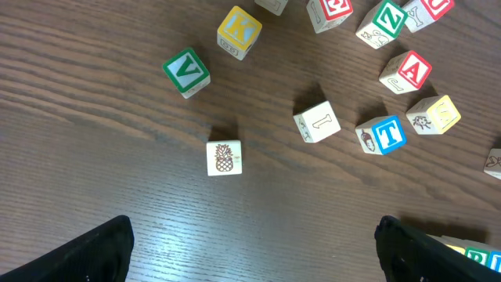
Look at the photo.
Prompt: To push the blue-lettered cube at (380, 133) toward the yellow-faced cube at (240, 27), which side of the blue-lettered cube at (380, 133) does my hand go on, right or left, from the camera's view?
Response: Right

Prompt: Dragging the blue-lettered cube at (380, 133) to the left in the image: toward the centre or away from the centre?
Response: Toward the centre

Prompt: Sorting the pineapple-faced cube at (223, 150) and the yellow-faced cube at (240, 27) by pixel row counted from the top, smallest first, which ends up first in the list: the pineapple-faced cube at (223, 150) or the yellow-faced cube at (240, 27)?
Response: The yellow-faced cube

